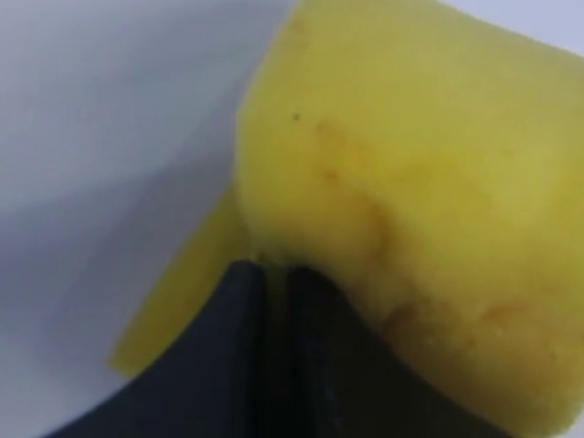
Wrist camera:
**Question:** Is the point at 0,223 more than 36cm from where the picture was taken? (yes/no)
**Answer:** No.

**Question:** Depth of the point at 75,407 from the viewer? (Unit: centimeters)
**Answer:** 16.7

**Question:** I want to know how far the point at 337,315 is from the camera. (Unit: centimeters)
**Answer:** 9.7

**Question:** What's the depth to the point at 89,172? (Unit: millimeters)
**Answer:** 177

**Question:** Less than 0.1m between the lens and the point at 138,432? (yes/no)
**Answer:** Yes.

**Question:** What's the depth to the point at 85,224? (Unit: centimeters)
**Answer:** 17.5

